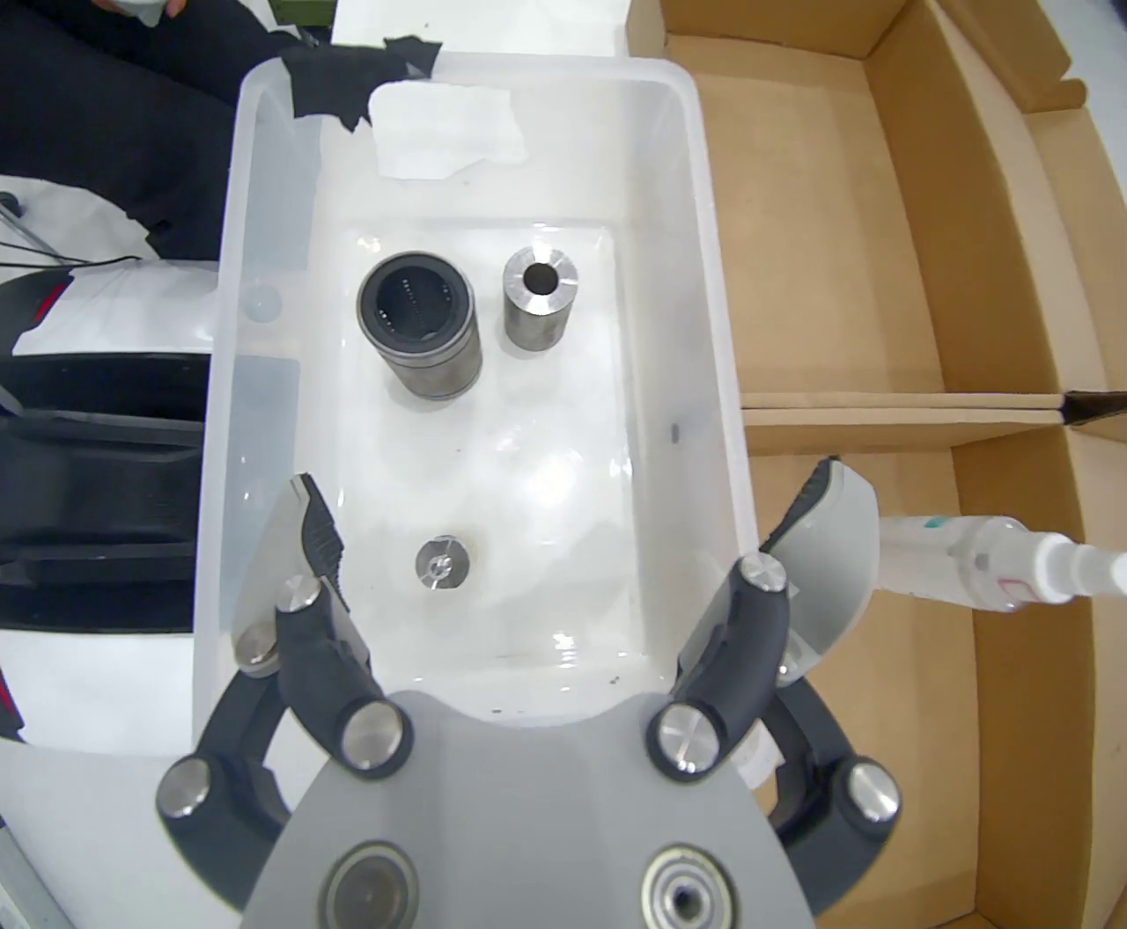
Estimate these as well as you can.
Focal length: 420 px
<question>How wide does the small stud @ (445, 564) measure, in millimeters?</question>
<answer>25</answer>
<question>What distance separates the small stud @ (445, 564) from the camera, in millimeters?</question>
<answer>198</answer>
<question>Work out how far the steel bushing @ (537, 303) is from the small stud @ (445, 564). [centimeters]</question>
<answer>13.3</answer>
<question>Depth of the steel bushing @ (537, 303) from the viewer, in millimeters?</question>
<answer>207</answer>
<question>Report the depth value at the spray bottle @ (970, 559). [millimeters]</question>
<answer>156</answer>
